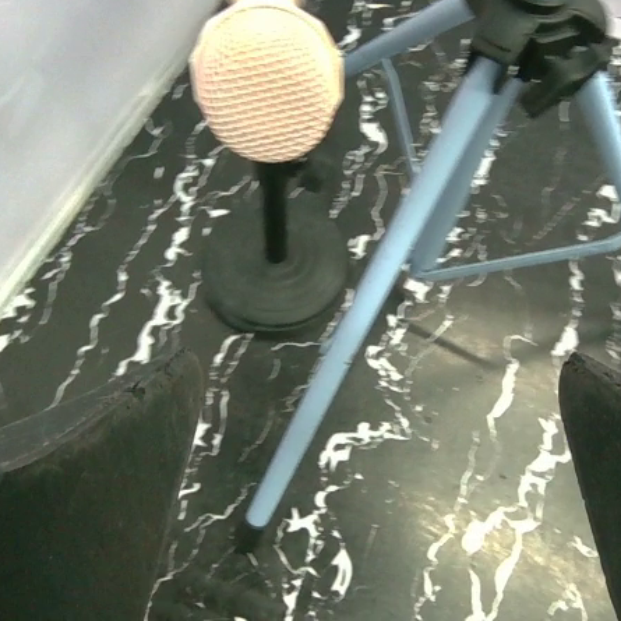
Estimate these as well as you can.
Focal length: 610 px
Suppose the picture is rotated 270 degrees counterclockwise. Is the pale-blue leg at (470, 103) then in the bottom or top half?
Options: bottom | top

bottom

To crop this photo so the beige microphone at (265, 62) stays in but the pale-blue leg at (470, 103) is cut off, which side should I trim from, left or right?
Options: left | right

right

